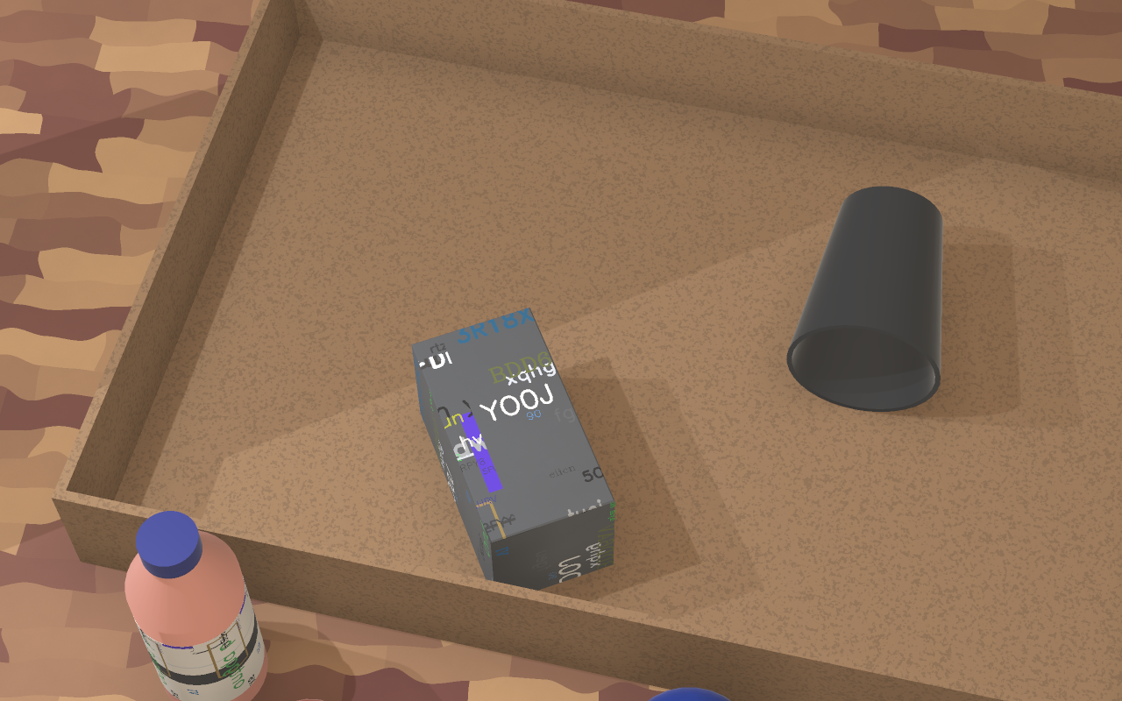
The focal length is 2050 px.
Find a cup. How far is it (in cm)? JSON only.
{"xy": [877, 293], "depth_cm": 113.3}
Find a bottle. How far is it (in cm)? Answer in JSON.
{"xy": [195, 612], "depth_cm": 100.2}
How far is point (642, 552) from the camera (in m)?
1.143
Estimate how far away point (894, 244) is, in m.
1.158
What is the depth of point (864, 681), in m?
1.036
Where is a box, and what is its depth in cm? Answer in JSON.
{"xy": [514, 453], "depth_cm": 109.1}
